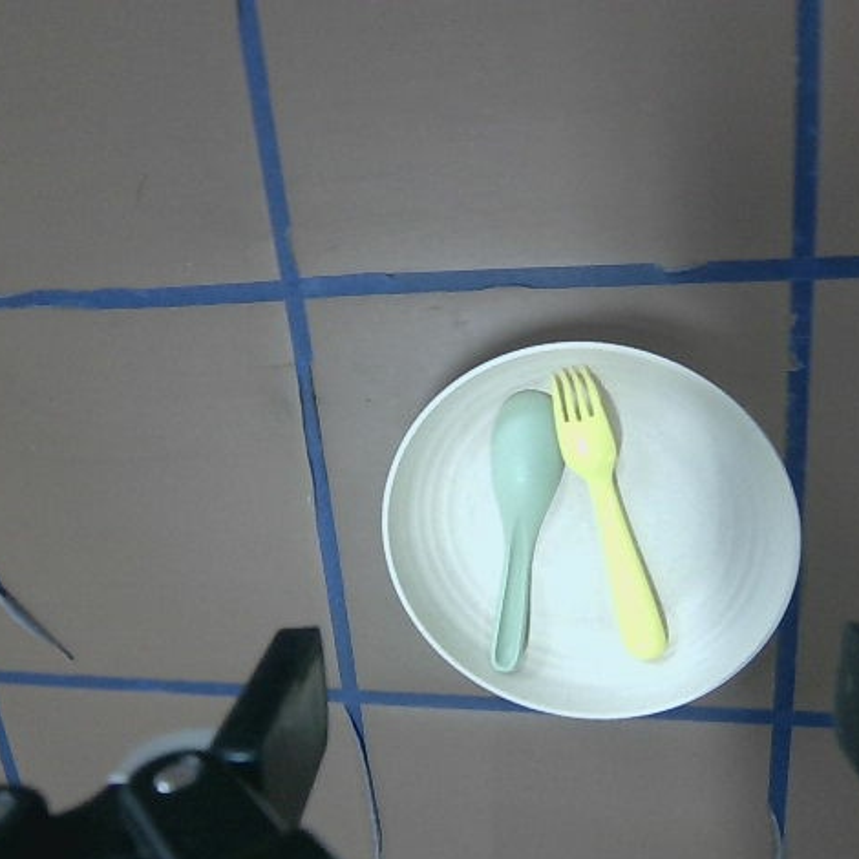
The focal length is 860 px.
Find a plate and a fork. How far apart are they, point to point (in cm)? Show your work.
Plate: at (704, 483), depth ≈ 42.0 cm
Fork: at (585, 437), depth ≈ 40.2 cm
Offset in the image plane ≈ 6.4 cm
Depth offset = 42.0 - 40.2 = 1.8 cm
Straight-line distance = √(offset in the image plane² + depth offset²) = √(6.4² + 1.8²) = 6.6 cm
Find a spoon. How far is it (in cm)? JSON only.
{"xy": [525, 448], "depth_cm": 40.7}
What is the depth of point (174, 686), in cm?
51.1
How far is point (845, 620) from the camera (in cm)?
43.4
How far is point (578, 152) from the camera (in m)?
0.38
